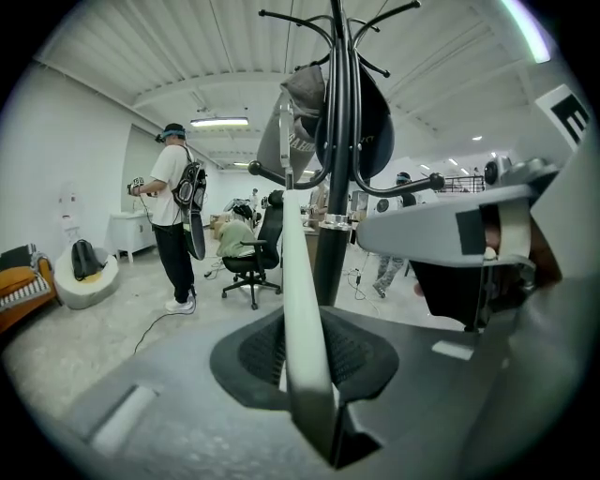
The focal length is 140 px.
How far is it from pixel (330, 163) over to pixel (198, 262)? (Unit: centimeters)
approximately 281.0 centimeters
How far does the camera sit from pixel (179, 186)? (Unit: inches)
approximately 35.0 inches
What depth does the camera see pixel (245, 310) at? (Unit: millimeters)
approximately 1294 millimeters
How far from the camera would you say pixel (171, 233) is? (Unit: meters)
approximately 0.913 meters
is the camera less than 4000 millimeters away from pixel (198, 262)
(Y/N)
Y
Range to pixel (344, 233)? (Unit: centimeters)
approximately 21.9 centimeters
